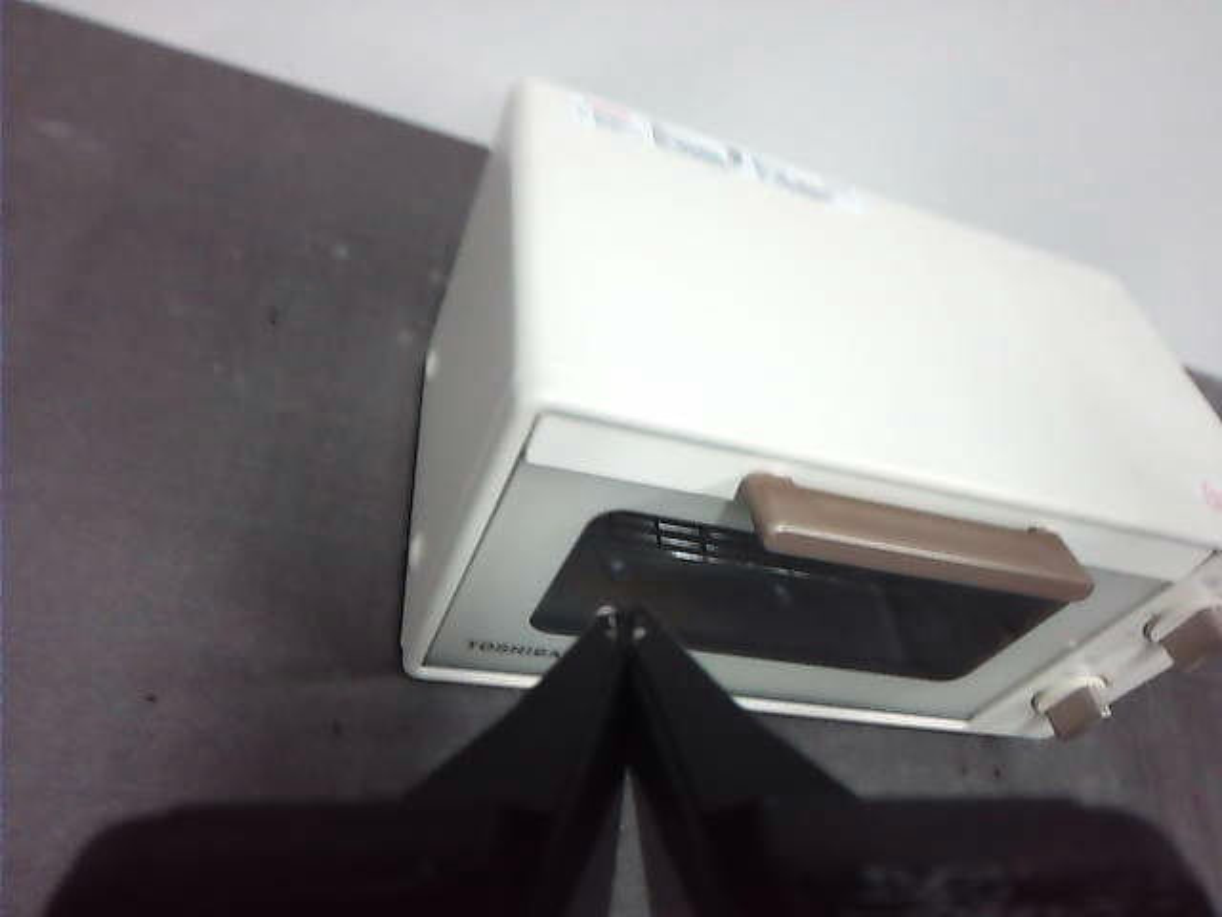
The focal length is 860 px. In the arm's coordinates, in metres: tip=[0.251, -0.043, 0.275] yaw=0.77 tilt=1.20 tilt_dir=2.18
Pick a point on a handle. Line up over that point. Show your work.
Handle: at (799, 524)
Spot straight below the gripper: below the image
Gap right in the image: about 0.085 m
Gap up in the image: about 0.114 m
Image right, in the arm's axes = (cos(yaw), sin(yaw)) = (cos(0.77), sin(0.77)) = (0.718, 0.696)
Image up, in the arm's axes = (-sin(yaw), cos(yaw)) = (-0.696, 0.718)
Move = gap right * image right + gap up * image up = 0.085 * (0.718, 0.696) + 0.114 * (-0.696, 0.718) = (-0.018, 0.141) m
Goal = tip + move = (0.251, -0.043) + (-0.018, 0.141) = (0.233, 0.098) m
Distance to move = sqrt((-0.018)^2 + 0.141^2) = 0.142 m
Lined up before moving (within 0.02 m)? 0.142 >= 0.02, so no
